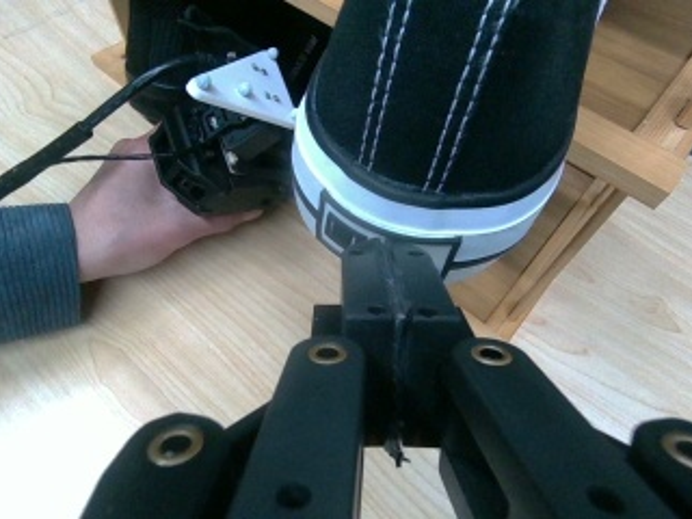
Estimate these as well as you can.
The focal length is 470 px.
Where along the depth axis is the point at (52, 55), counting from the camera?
About 46.6 cm
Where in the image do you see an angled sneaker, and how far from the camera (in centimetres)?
(440, 107), 12.6 cm
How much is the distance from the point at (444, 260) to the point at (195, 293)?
About 24.0 cm
